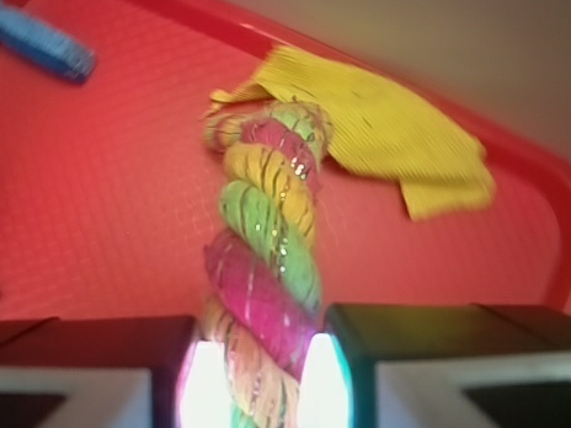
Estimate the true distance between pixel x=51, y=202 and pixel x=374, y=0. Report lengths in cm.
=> approx. 24.3 cm
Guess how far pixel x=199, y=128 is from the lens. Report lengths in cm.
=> approx. 24.5 cm
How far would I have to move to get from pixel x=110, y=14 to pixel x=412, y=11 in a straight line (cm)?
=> approx. 19.6 cm
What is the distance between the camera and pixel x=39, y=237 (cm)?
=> approx. 23.4 cm
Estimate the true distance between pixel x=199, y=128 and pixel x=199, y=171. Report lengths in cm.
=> approx. 2.7 cm
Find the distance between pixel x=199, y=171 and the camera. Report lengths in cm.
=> approx. 24.3 cm
